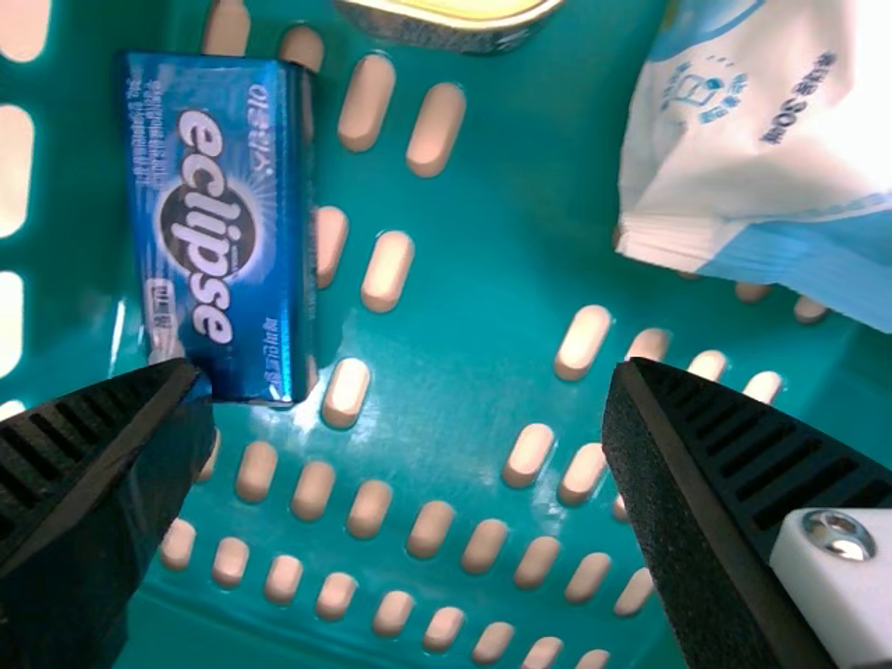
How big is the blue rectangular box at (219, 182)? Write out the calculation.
Real size ~ 7.7 cm
Endpoints: (217, 57), (223, 400)
Apparent size = sqrt((223 - 217)**2 + (400 - 57)**2) = 343 px
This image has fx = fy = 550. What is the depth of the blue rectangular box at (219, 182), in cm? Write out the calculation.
Distance from the camera = focal length * real size / apparent size = 550 * 7.7 / 343 = 12.3 cm
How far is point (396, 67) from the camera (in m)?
0.130
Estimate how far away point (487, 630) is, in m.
0.183
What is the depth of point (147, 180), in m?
0.119
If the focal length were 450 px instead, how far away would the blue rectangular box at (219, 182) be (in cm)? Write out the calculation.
Distance from the camera = focal length * real size / apparent size = 450 * 7.7 / 343 = 10.1 cm
